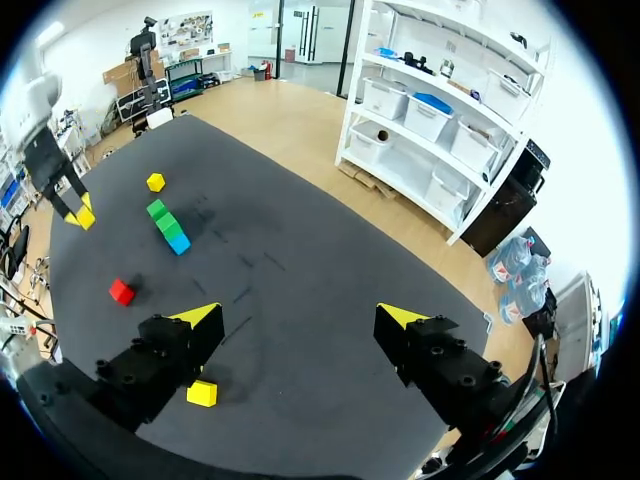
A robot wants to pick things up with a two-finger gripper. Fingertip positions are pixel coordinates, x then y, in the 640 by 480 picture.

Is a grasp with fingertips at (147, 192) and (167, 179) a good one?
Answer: Yes

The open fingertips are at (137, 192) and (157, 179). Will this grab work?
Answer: No

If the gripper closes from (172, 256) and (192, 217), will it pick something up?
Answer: No

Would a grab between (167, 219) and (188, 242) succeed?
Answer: Yes

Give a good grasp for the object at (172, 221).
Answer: [[162, 243], [185, 225]]

